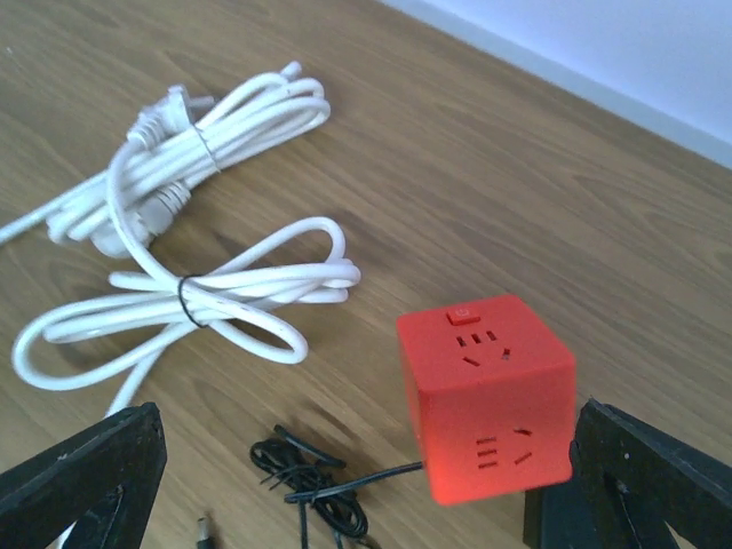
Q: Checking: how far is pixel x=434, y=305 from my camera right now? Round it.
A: ~25 cm
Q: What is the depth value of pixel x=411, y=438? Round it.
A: ~23 cm
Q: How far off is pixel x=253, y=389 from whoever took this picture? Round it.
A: ~24 cm
